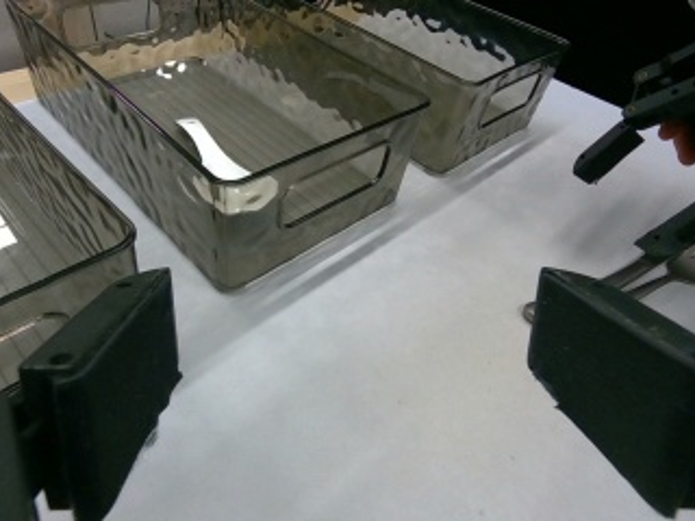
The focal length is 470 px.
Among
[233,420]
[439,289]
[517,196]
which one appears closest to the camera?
[233,420]

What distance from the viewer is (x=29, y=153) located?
0.224 metres

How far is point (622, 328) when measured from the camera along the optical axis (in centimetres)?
7.7

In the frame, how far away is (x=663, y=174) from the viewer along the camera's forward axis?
16.92 inches

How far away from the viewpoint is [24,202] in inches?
10.62

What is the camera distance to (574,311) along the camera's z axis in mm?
87

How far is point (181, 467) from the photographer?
7.39 inches

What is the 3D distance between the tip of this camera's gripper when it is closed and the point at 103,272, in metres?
0.106

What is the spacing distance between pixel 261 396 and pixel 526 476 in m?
0.124

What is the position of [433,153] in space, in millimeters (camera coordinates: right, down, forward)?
(64, -81, 358)

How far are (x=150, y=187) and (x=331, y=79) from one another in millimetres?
152

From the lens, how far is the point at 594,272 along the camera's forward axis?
32.0cm

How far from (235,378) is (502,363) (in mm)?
139

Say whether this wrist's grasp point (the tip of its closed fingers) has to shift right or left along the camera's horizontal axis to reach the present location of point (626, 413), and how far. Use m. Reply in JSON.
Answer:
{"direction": "right", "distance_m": 0.042}

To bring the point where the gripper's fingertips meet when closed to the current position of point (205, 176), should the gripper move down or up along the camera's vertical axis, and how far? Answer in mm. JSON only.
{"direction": "up", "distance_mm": 44}

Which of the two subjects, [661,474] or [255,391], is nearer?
[661,474]

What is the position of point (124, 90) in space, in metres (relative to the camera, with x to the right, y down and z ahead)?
(-0.184, -0.141, 0.376)

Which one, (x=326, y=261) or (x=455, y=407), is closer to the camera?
(x=455, y=407)

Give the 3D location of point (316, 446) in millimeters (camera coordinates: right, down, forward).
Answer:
(-14, 81, 205)

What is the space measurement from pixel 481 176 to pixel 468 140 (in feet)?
0.111

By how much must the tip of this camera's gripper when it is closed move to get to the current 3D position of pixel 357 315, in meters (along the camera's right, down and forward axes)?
(0.003, 0.023, 0.146)

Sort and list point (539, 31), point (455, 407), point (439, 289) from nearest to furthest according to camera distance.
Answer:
point (455, 407), point (439, 289), point (539, 31)

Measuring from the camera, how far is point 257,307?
0.252 metres

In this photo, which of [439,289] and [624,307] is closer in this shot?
[624,307]

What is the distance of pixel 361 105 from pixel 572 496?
0.254 metres

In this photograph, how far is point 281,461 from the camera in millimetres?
198

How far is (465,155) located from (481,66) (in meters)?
0.132
